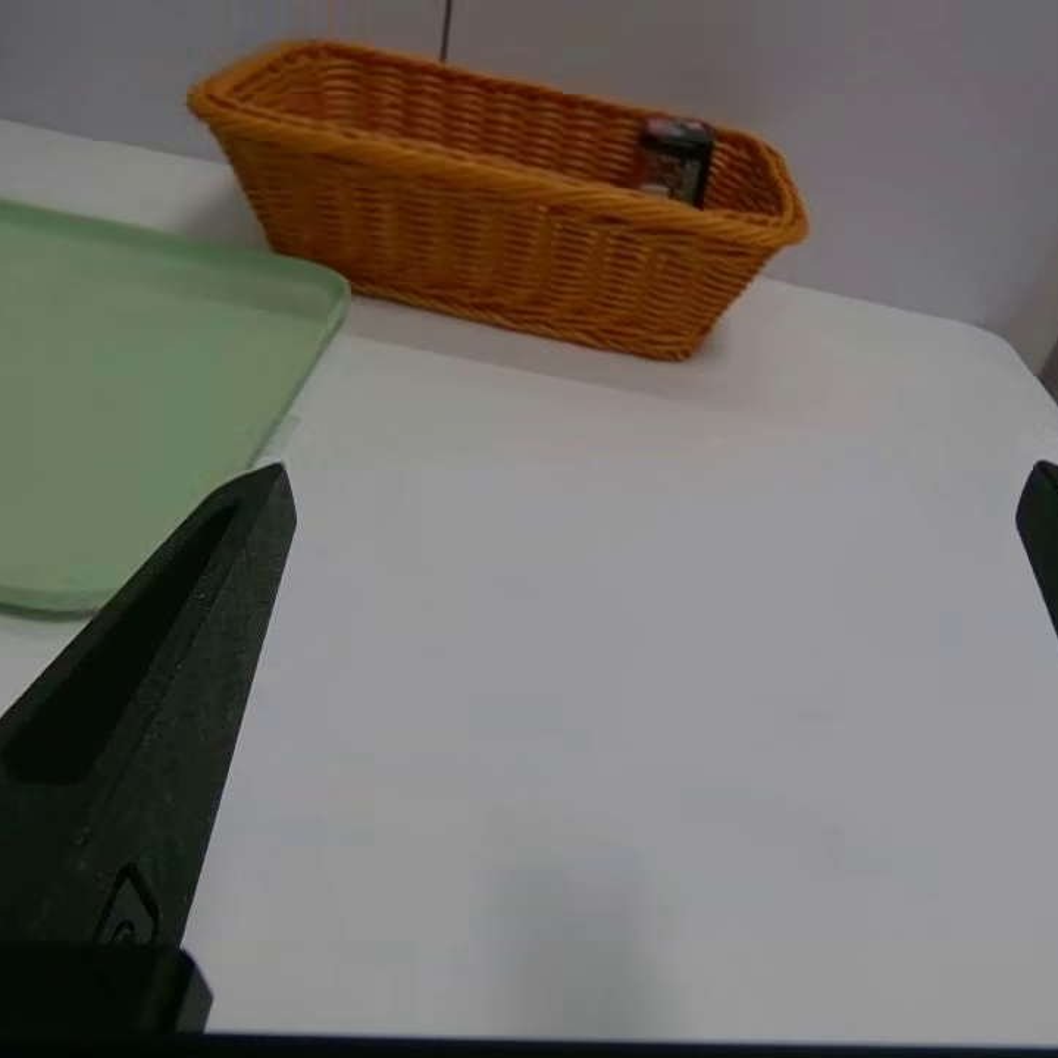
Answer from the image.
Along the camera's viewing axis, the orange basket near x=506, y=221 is 44.0 centimetres out.
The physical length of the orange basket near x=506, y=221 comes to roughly 26.5 centimetres.
